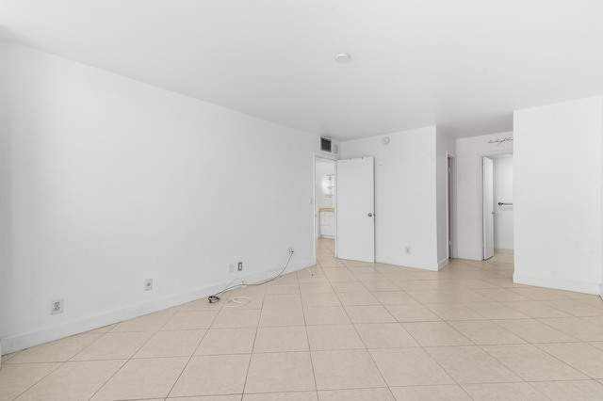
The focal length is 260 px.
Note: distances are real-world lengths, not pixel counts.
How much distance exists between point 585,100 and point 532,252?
208 cm

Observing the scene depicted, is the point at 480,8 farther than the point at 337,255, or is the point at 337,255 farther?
the point at 337,255

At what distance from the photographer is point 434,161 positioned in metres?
4.43

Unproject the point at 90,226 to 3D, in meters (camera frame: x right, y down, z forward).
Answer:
(-1.99, 0.24, 2.46)

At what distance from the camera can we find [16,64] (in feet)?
6.98

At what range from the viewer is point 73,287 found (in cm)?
236

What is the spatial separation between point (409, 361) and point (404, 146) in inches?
147

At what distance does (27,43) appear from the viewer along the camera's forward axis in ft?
6.98

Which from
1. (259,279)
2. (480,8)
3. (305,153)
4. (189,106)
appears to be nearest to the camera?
(480,8)

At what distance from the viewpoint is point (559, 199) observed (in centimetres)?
348

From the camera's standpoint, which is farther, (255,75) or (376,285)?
(376,285)

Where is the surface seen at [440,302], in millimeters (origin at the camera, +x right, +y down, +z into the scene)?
(1639, 1206, 3072)

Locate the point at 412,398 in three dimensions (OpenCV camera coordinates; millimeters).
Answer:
(663, 1187, 1560)

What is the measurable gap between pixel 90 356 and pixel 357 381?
2045mm

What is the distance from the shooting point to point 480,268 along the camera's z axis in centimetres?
462

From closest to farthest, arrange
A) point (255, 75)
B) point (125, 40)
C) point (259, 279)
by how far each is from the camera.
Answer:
1. point (125, 40)
2. point (255, 75)
3. point (259, 279)

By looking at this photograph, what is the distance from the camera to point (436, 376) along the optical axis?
1764mm

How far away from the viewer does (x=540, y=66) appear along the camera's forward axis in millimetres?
2492

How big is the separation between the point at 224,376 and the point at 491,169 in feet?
20.4

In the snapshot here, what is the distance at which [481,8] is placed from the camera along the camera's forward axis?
1733mm

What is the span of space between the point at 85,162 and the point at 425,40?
3.18 meters

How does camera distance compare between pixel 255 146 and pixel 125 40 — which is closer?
pixel 125 40

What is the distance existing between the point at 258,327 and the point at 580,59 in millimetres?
3888
